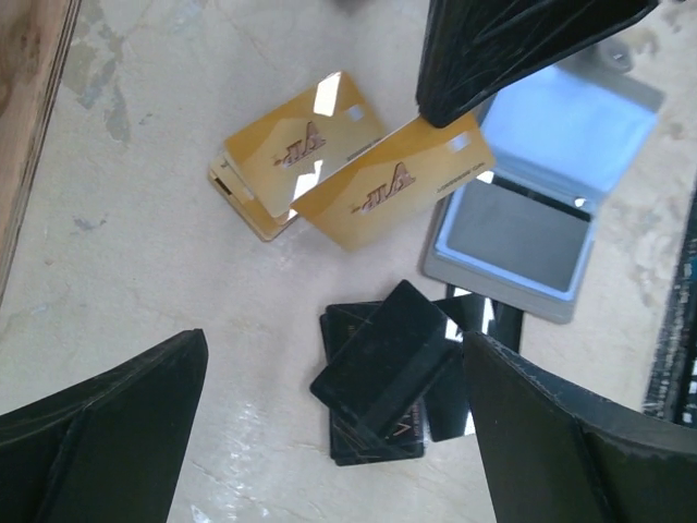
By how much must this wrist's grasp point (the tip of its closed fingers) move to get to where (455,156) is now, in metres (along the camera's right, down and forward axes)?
(0.053, -0.072, 0.058)

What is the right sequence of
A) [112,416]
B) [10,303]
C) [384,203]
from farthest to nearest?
[10,303]
[384,203]
[112,416]

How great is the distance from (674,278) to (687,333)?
39mm

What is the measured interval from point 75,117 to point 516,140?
0.262 m

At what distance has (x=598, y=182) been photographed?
0.951 ft

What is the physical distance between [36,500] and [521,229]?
27.4 cm

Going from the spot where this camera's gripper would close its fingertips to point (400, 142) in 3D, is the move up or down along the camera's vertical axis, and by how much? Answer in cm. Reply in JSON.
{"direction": "up", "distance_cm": 7.5}

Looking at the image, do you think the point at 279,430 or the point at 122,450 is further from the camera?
the point at 279,430

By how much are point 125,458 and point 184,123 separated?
227mm

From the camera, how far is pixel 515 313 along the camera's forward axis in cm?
29.6

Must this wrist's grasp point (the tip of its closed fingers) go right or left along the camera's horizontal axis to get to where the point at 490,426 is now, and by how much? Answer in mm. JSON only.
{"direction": "right", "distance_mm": 42}

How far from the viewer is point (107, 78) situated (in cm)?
27.7

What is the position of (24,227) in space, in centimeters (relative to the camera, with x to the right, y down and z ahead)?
(-18.3, -1.9, 26.6)

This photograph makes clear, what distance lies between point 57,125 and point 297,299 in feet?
0.562

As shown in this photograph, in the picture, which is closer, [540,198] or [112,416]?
[112,416]

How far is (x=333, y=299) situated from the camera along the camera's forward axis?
28.4 cm

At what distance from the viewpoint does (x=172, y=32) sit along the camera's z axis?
0.931 ft

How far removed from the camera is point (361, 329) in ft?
0.895

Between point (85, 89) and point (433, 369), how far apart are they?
0.861ft

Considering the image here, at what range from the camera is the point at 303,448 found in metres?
0.276

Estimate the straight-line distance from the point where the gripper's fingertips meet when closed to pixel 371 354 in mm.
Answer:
128

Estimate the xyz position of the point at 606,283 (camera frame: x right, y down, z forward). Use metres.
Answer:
(0.171, 0.015, 0.306)

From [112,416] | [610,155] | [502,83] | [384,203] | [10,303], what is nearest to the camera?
[112,416]

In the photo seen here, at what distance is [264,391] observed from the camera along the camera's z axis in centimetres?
27.6

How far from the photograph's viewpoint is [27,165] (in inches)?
10.26

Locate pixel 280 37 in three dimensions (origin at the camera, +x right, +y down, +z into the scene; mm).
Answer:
(-42, -139, 291)

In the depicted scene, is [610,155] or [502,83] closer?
[502,83]
